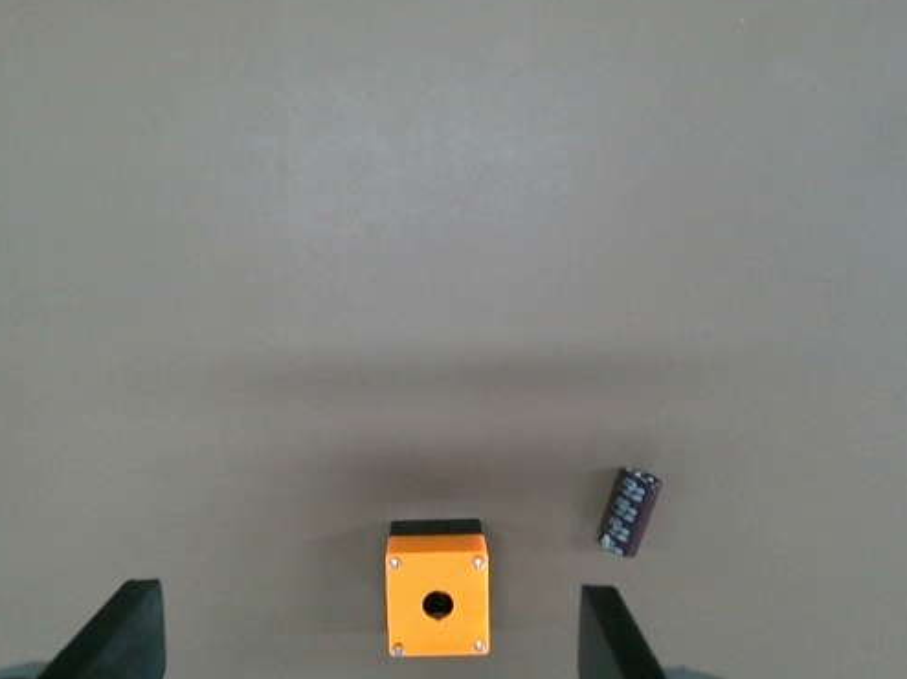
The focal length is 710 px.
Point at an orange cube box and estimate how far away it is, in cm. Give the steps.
Position in the image: (439, 556)
Endpoints: (437, 520), (437, 656)
Apparent span = 656 - 520 = 136 px
Real span: about 9.6 cm
Depth = focal length * real span / apparent span = 710 * 9.6 / 136 = 50.1 cm
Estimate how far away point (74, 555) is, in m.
0.560
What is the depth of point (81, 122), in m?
0.514
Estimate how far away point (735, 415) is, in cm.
54.1
